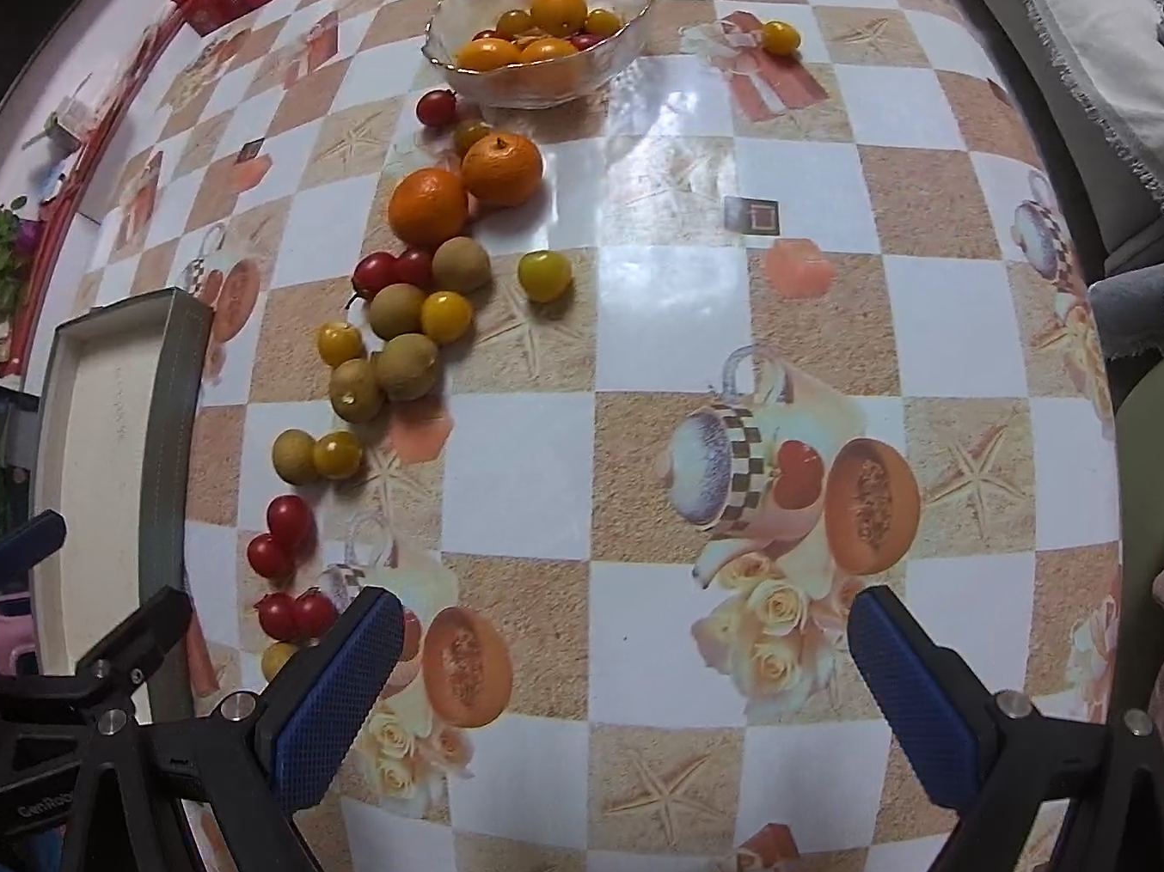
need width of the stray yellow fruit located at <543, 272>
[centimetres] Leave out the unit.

2.2

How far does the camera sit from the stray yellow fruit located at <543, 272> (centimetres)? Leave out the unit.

20.5

